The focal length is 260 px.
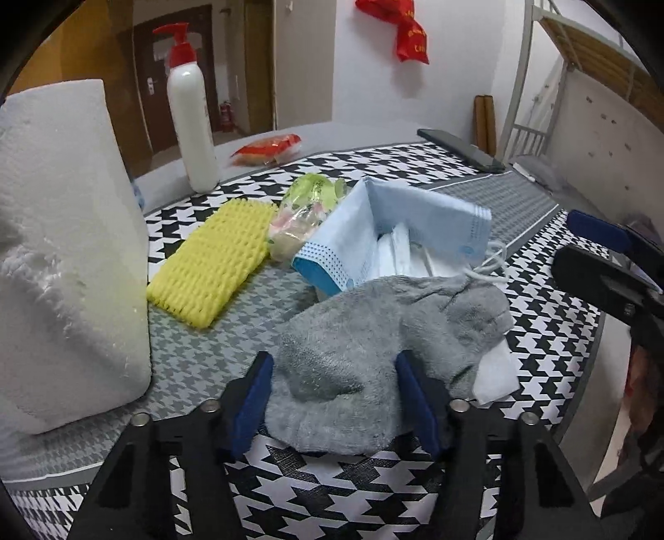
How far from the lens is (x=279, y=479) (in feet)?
0.30

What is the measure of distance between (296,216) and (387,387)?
0.12m

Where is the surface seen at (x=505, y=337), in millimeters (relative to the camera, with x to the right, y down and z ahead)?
(102, 29, 125)

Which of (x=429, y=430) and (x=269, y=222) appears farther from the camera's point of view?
(x=269, y=222)

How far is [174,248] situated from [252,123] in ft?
8.91

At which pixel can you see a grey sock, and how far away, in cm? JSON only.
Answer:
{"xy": [374, 345], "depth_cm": 10.9}

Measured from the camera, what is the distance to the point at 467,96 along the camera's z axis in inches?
53.13

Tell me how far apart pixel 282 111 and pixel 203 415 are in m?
2.00

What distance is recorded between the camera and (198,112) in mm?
173

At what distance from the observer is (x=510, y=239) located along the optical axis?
0.673 ft

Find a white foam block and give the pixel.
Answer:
[67,249]

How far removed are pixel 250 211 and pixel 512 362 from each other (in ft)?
0.69

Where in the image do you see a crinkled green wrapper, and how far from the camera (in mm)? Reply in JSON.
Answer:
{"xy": [307, 208], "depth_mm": 162}

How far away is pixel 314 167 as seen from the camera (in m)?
0.27

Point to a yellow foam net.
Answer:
[212, 266]

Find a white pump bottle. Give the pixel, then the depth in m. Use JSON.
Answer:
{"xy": [192, 121], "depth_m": 0.175}

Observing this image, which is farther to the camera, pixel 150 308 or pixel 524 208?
pixel 524 208

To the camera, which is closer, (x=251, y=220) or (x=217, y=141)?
(x=251, y=220)

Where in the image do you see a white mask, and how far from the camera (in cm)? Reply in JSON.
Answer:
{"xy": [496, 372], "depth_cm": 11.5}

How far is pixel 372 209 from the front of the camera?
17.0 cm

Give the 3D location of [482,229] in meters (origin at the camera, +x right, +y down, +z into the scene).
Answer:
(0.093, -0.037, 0.138)

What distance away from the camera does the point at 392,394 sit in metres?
0.10

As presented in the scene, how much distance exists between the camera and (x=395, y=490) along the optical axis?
8.7 cm
